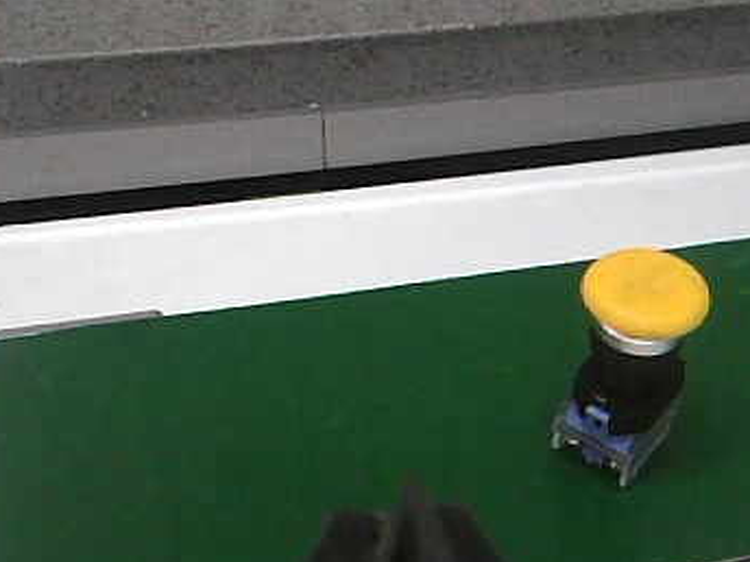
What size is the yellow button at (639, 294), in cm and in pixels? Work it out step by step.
Physical size ≈ 3.6 cm
Edge pixels: (583, 294), (709, 294)
Size in the image = 709 - 583 = 126 px
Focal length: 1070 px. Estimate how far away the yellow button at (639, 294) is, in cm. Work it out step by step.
Distance = focal length · physical size / size in the image = 1070 · 3.6 / 126 = 30.6 cm
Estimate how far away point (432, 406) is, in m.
0.39
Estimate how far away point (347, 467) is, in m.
0.37
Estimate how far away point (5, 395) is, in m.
0.39
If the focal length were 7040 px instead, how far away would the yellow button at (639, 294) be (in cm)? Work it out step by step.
Distance = focal length · physical size / size in the image = 7040 · 3.6 / 126 = 201.1 cm
